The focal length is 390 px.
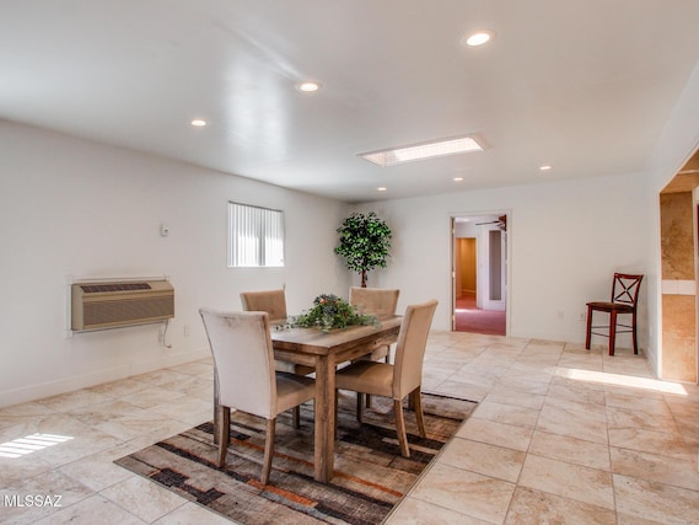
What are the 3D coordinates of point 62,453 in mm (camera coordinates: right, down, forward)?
(-1809, 1198, 2472)

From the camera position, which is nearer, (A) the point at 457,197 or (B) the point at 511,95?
(B) the point at 511,95

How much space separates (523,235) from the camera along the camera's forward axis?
241 inches

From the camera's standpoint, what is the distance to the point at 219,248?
510 centimetres

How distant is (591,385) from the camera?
12.5 ft

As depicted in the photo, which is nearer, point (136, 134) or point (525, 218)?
point (136, 134)

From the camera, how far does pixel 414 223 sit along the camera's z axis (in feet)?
23.2

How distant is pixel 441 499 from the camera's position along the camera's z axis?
6.52 feet

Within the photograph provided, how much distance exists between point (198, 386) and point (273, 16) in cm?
323

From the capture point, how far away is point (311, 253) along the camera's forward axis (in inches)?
265

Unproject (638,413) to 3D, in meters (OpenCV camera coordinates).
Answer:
(2.26, 1.18, 3.09)

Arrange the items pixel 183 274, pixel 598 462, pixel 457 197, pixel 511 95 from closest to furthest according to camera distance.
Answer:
1. pixel 598 462
2. pixel 511 95
3. pixel 183 274
4. pixel 457 197

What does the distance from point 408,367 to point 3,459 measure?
8.34ft

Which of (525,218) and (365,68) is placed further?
(525,218)

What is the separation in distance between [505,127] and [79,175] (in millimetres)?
3959

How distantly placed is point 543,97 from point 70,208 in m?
4.14

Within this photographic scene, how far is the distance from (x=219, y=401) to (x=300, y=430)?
2.35 ft

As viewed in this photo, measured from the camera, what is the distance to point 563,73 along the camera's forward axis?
2479 millimetres

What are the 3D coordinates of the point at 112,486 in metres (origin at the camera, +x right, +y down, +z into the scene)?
(-1.27, 1.19, 2.10)

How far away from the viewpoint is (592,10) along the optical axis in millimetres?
1866

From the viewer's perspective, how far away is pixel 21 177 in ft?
11.0

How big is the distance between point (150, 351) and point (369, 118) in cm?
336

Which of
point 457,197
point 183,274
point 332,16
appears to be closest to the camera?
point 332,16
